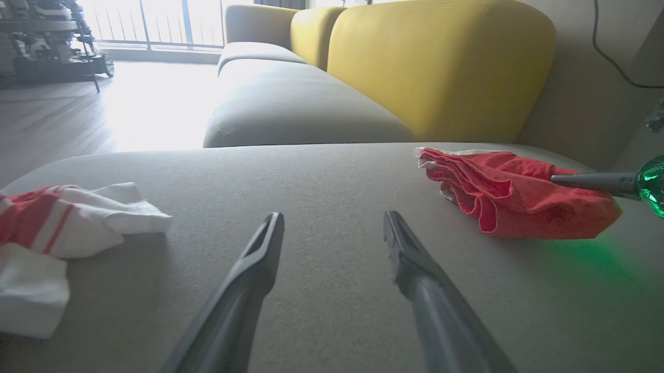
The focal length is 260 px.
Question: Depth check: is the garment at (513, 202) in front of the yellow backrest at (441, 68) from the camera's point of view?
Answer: yes

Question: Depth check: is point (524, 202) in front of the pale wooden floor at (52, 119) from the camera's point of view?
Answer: yes

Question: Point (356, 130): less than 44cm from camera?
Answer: no

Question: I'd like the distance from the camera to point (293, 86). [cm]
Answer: around 86.2cm

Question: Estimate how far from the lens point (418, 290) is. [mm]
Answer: around 74mm

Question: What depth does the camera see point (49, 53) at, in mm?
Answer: around 1787mm

